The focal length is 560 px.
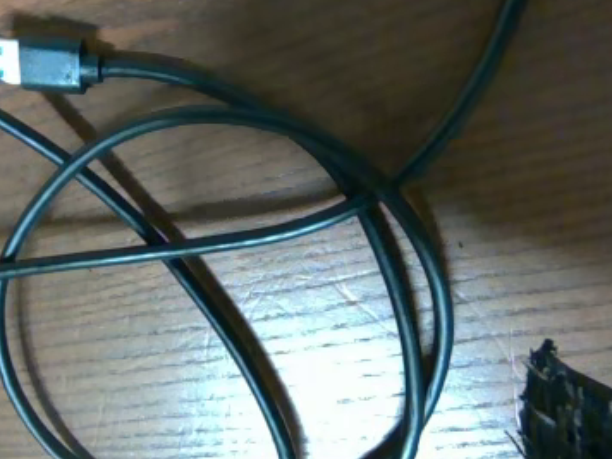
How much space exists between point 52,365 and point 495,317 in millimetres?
130

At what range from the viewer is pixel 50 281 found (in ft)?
0.537

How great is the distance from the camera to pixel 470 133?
0.140m

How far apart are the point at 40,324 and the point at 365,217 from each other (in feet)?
0.348

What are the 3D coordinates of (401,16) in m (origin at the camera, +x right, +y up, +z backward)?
(0.022, 0.051, -0.138)

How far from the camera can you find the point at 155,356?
0.162 m

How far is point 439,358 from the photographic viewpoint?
14.7cm

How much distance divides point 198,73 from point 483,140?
0.074 metres

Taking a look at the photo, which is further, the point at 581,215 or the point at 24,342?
the point at 24,342

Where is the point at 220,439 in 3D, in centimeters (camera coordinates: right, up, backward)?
(-2.5, -6.2, -16.2)

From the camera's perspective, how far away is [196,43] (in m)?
0.146

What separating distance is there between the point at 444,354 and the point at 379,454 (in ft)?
0.114

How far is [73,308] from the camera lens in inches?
6.44

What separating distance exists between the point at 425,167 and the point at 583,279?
0.148ft

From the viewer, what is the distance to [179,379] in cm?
16.2

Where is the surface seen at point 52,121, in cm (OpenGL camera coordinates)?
(-7.5, 3.2, -15.5)

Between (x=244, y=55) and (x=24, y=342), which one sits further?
(x=24, y=342)

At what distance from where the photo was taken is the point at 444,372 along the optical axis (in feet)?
0.482

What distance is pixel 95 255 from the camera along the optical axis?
15.4 cm

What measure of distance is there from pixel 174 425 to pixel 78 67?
107 mm
